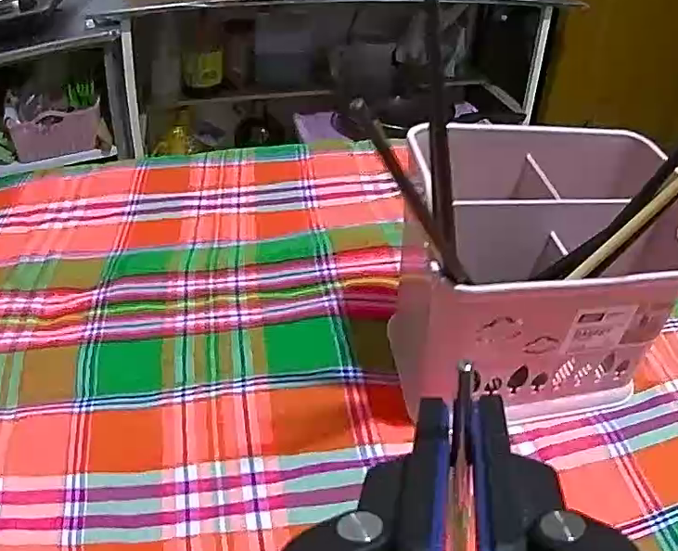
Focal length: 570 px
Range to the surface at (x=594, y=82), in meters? Its depth is about 1.511 m.
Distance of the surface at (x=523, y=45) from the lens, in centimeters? Roughly 143.4 cm from the viewpoint.
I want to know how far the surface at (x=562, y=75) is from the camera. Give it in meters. Roughly 1.465 m from the viewpoint.
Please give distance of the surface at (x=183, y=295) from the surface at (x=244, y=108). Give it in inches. The distance is about 50.7 in.
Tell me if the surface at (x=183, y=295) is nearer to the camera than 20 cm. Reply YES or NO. NO
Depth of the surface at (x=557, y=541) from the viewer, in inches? It's about 2.8 in away.
